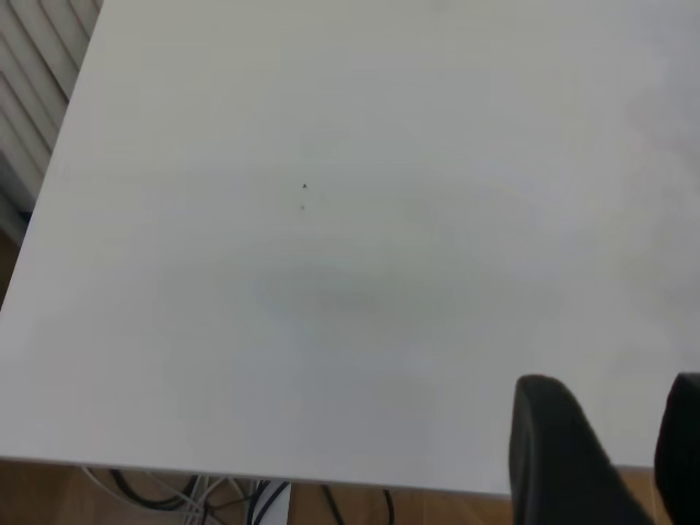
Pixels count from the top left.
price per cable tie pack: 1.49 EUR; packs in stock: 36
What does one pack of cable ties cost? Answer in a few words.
1.49 EUR per pack
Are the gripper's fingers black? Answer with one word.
Yes
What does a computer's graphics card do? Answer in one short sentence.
It produces the images that are shown on the screen.
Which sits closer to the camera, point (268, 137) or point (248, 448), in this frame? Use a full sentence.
Depth-wise, of point (268, 137) and point (248, 448), the nearer is point (248, 448).
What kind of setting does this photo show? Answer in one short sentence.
It shows an empty white tabletop seen from above, indoors.
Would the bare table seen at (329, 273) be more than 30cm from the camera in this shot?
Yes
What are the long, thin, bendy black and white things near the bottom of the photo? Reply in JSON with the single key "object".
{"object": "cables"}
